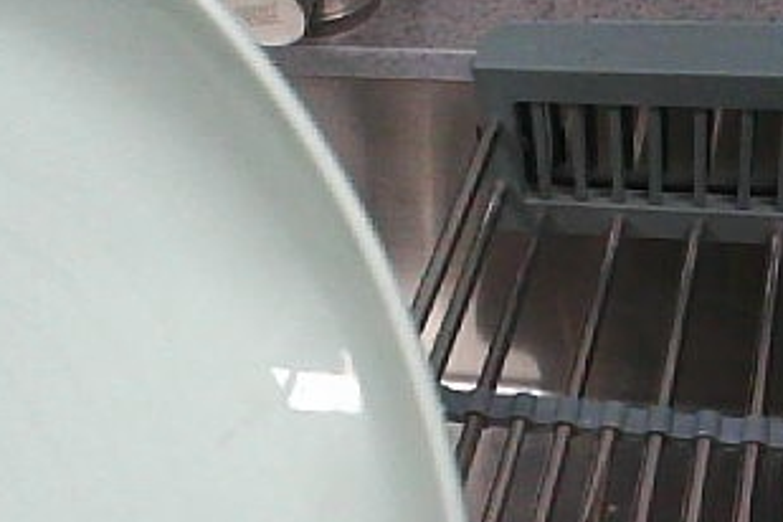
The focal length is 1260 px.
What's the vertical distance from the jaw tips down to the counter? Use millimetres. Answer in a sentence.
The fingertips are 164 mm off the counter.
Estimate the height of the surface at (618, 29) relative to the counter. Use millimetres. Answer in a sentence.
The surface at (618, 29) is 0 mm above the counter.
